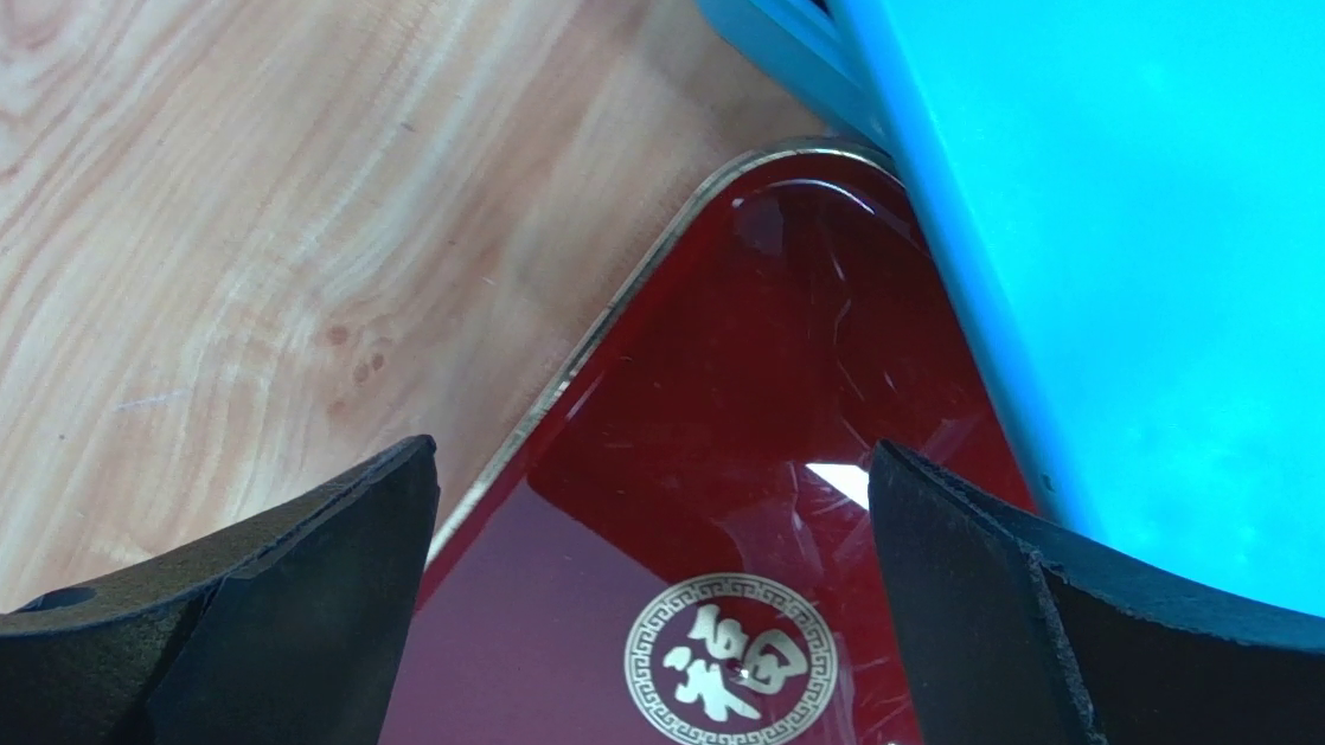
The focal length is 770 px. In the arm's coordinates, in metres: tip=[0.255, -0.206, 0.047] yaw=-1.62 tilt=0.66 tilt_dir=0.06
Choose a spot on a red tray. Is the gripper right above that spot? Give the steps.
Red tray: at (597, 348)
Where the gripper would land: (665, 411)
Error right in the picture ≈ -0.016 m
Error up in the picture ≈ 0.015 m
Picture right, in the arm's axes = (cos(yaw), sin(yaw)) = (cos(-1.62), sin(-1.62)) = (-0.049, -0.999)
Picture up, in the arm's axes = (-sin(yaw), cos(yaw)) = (0.999, -0.049)
Move = error right × picture right + error up × picture up = -0.016 × (-0.049, -0.999) + 0.015 × (0.999, -0.049) = (0.016, 0.015) m
New position = tip + move = (0.255, -0.206) + (0.016, 0.015) = (0.271, -0.191) m
Length of the move = √(0.016² + 0.015²) = 0.022 m
Lined up (within 0.02 m)? 0.022 ≥ 0.02, so no
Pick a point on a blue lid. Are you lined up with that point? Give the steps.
Blue lid: at (1132, 199)
Where the gripper would land: (665, 411)
Error right in the picture ≈ 0.067 m
Error up in the picture ≈ 0.051 m
Picture right, in the arm's axes = (cos(yaw), sin(yaw)) = (cos(-1.62), sin(-1.62)) = (-0.049, -0.999)
Picture up, in the arm's axes = (-sin(yaw), cos(yaw)) = (0.999, -0.049)
Move = error right × picture right + error up × picture up = 0.067 × (-0.049, -0.999) + 0.051 × (0.999, -0.049) = (0.048, -0.069) m
New position = tip + move = (0.255, -0.206) + (0.048, -0.069) = (0.303, -0.275) m
Length of the move = √(0.048² + (-0.069)²) = 0.084 m
Lined up (within 0.02 m)? 0.084 ≥ 0.02, so no
